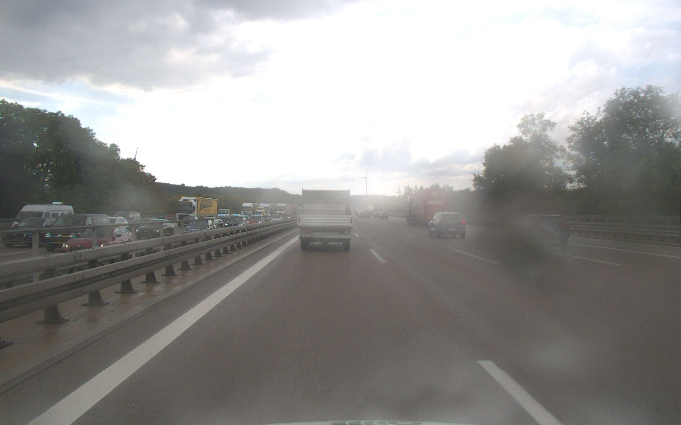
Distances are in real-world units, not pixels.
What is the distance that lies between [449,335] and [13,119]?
85676 millimetres

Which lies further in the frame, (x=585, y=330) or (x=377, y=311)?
(x=377, y=311)

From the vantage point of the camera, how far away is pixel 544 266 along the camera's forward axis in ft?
53.8

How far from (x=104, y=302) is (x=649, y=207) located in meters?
41.2

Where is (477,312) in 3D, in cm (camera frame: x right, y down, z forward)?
(206, 154, 898)

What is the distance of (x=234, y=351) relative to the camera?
6.23 metres

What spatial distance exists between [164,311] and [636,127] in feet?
276

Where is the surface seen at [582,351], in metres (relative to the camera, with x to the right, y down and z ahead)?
(2.64, 1.52, 6.39)

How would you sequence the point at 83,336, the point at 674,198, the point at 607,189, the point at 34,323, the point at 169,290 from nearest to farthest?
1. the point at 83,336
2. the point at 34,323
3. the point at 169,290
4. the point at 674,198
5. the point at 607,189

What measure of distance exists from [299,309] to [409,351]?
9.89ft

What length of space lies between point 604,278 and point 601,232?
2897 cm

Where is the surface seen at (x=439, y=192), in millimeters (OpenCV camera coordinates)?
(9945, -1703, 61048)

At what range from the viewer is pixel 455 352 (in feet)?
20.7

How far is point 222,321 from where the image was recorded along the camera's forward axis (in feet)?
26.5

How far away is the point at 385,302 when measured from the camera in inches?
389

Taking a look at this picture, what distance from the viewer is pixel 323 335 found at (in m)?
7.12

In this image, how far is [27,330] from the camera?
6.73 meters

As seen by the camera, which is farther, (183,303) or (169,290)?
(169,290)

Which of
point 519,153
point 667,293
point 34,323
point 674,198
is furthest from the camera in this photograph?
point 519,153

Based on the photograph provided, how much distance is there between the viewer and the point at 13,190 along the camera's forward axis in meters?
64.9

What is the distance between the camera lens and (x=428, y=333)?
7388 millimetres

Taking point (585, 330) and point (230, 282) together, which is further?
point (230, 282)

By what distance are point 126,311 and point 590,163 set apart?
7212 cm
